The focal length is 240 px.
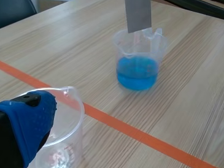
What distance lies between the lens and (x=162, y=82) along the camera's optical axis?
18.32 inches

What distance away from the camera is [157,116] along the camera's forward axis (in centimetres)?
39.1

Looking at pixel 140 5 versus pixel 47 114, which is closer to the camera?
pixel 47 114

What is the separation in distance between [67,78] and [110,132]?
162 mm

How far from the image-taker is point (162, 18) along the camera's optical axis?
713 millimetres

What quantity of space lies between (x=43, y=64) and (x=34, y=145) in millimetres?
431

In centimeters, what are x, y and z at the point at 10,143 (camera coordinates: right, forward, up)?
(-3.6, 8.6, -2.1)

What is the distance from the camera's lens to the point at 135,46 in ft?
1.52

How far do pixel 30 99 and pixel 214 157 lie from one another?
30.6 centimetres

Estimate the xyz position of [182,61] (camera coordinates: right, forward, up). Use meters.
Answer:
(0.156, 0.528, 0.049)

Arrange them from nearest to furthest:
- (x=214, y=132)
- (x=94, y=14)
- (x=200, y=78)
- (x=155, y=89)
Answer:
(x=214, y=132) → (x=155, y=89) → (x=200, y=78) → (x=94, y=14)

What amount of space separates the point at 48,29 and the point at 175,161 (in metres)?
0.47

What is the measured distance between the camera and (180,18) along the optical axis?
2.346ft

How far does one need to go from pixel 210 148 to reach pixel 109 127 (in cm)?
15.4

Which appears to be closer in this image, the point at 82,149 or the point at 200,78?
the point at 82,149

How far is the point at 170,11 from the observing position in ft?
2.48

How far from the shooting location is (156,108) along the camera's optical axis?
0.41 m

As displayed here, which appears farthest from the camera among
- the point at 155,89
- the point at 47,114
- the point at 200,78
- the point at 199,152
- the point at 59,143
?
the point at 200,78

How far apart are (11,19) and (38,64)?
27.7cm

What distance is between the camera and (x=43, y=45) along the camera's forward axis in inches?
22.64

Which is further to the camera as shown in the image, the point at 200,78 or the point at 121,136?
the point at 200,78

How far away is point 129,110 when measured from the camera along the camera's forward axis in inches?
15.83

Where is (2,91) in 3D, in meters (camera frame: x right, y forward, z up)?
(-0.194, 0.441, -0.013)
